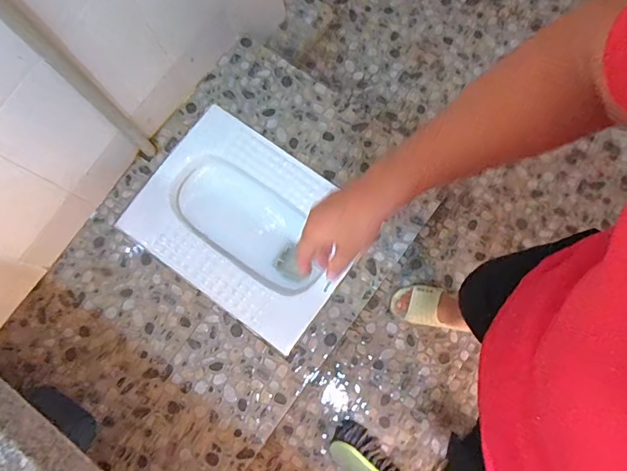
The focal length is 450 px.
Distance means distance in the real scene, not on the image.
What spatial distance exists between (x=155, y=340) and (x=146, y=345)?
24mm

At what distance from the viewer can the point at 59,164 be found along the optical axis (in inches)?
41.63

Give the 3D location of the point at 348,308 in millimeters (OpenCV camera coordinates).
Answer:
(82, 175, 1080)

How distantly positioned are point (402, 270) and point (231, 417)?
0.582 metres

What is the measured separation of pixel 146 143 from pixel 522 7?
116.8 centimetres

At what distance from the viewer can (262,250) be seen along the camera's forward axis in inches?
48.92

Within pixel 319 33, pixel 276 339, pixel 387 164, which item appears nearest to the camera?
pixel 387 164

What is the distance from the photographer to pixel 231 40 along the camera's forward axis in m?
1.263

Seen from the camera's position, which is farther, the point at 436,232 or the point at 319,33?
the point at 319,33

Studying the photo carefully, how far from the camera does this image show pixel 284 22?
138.1 centimetres

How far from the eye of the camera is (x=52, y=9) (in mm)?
757

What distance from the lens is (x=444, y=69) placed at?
1386 millimetres

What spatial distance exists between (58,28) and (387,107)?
2.889ft

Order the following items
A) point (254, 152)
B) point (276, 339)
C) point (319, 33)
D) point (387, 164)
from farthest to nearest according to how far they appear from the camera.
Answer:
point (319, 33) > point (254, 152) > point (276, 339) > point (387, 164)

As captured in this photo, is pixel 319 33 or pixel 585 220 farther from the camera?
pixel 319 33

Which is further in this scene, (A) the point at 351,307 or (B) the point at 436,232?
(B) the point at 436,232

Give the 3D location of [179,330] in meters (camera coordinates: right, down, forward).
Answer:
(-0.325, 0.231, 1.075)

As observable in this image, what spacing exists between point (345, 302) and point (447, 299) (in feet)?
0.968

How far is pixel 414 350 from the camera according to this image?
1193 mm

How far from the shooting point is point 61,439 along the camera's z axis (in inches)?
23.36

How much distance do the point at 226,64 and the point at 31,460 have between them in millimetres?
1023

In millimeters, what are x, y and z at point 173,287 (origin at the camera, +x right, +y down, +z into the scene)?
(-344, 128, 1100)

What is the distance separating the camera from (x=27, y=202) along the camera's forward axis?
0.934 m
